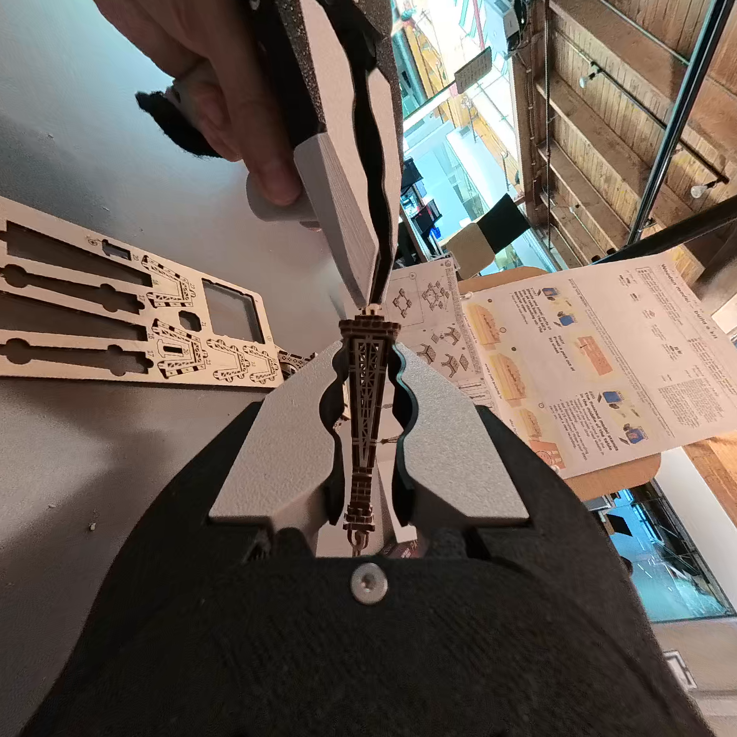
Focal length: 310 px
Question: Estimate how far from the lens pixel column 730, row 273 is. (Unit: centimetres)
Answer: 268.4 centimetres

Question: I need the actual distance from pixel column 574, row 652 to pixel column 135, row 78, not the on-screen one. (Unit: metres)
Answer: 0.435 metres

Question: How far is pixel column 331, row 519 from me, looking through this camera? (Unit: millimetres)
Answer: 77 millimetres

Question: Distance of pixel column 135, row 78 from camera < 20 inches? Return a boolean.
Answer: true

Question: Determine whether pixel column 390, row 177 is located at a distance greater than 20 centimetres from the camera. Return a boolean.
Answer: false

